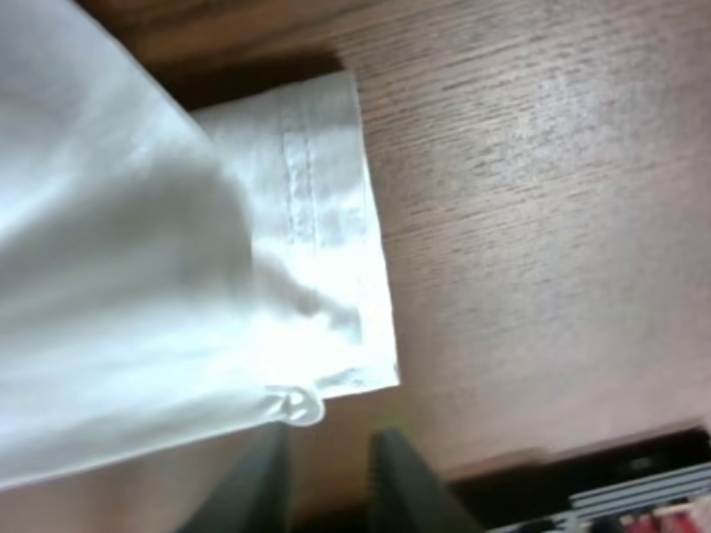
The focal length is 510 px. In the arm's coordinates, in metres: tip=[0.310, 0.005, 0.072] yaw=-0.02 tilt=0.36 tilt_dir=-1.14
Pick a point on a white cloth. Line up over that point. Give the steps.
White cloth: pixel (109, 282)
Spot straight below the gripper: (287, 206)
Error right in the image ≈ -0.060 m
Error up in the image ≈ -0.030 m
Image right, in the arm's axes = (cos(yaw), sin(yaw)) = (cos(-0.02), sin(-0.02)) = (1.000, -0.020)
Image up, in the arm's axes = (-sin(yaw), cos(yaw)) = (0.020, 1.000)
Move = error right × image right + error up × image up = -0.060 × (1.000, -0.020) + (-0.030) × (0.020, 1.000) = (-0.061, -0.029) m
New position = tip + move = (0.310, 0.005) + (-0.061, -0.029) = (0.249, -0.024) m
Length of the move = √((-0.061)² + (-0.029)²) = 0.068 m
Already lined up (within 0.02 m)? 0.068 ≥ 0.02, so no
